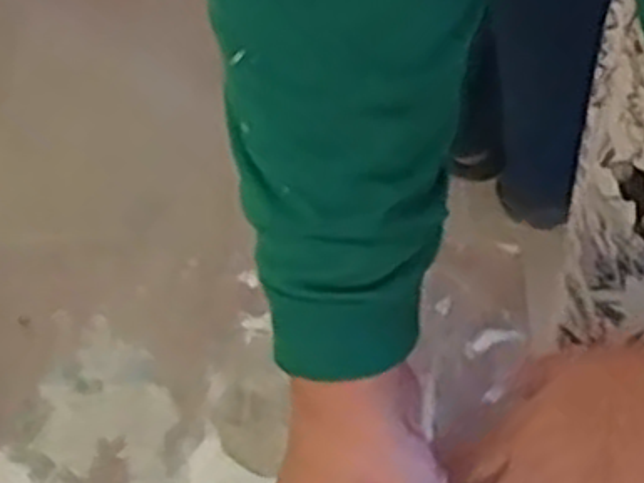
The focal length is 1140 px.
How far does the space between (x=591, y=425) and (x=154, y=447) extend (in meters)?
0.232

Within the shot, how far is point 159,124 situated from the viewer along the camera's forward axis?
1753 mm

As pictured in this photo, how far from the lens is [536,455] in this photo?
1.707 ft

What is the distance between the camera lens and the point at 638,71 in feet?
1.741

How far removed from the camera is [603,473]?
1.643 feet

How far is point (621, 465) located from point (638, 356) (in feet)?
0.165

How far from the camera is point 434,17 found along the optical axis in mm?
386

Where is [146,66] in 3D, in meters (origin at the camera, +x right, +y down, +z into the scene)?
(-0.269, -0.268, 1.791)

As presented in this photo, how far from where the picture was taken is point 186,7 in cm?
182.6

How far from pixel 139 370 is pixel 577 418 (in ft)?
0.812

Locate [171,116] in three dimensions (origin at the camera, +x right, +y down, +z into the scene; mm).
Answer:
(-227, -188, 1759)

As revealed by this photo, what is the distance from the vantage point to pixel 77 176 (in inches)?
67.01

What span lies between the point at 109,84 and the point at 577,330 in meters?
1.212

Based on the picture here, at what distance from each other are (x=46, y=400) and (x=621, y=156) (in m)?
0.330

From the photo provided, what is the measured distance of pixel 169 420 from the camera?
1.995 ft

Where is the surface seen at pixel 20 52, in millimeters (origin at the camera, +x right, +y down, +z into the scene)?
(-451, -281, 1762)

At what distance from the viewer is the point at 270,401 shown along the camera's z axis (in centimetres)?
61.5
